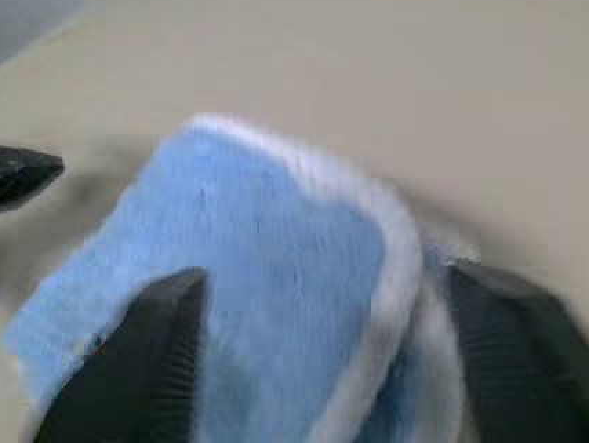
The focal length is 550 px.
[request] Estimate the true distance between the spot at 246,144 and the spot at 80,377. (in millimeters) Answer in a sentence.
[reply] The vector from the spot at 246,144 to the spot at 80,377 has a length of 135 mm.
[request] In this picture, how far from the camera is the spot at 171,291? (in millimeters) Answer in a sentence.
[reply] The z-distance from the camera to the spot at 171,291 is 82 mm.
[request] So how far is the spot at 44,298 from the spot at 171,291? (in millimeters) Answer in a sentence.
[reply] The spot at 44,298 and the spot at 171,291 sit about 163 mm from each other.
